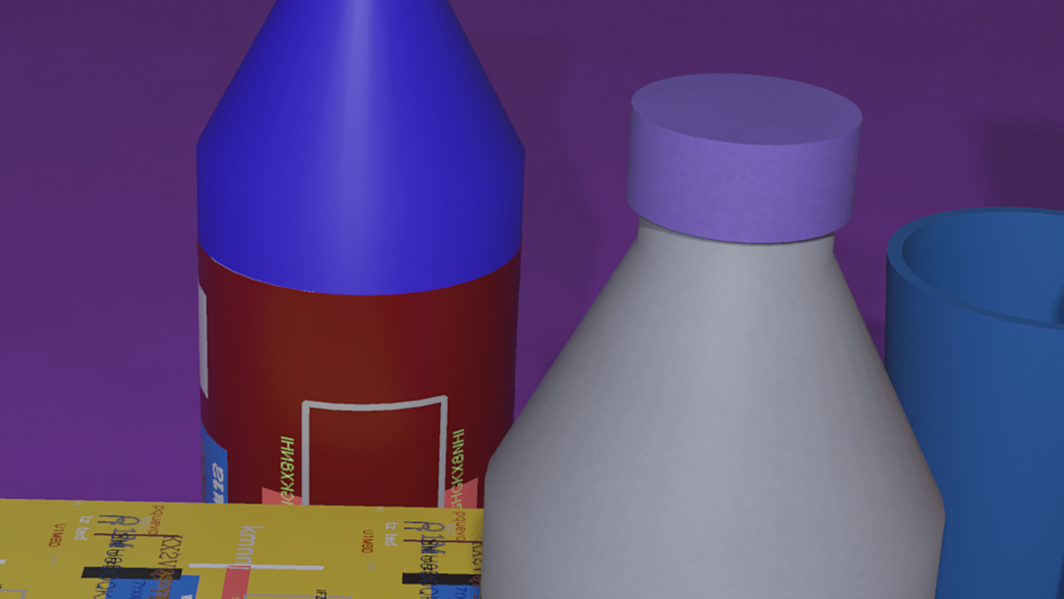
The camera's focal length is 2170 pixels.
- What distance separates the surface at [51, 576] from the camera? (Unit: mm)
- approximately 384 mm
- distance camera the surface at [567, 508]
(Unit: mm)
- approximately 283 mm
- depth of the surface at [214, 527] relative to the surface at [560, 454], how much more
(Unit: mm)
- approximately 116 mm
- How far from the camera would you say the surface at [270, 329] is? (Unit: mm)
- approximately 416 mm
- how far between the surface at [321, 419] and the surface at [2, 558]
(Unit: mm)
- approximately 66 mm
